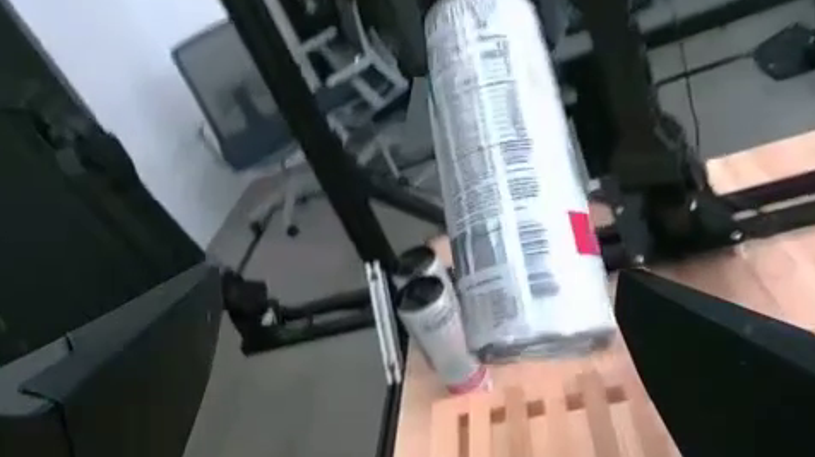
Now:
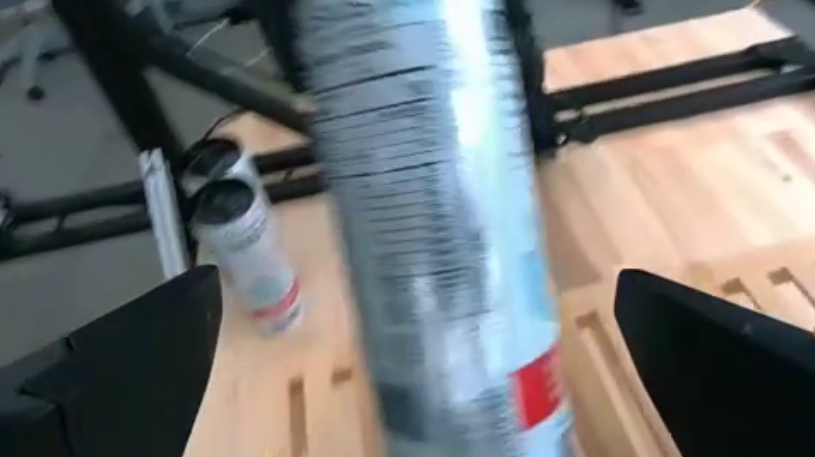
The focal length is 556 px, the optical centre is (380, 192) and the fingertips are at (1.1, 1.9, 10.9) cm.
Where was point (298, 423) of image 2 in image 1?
[464, 447]
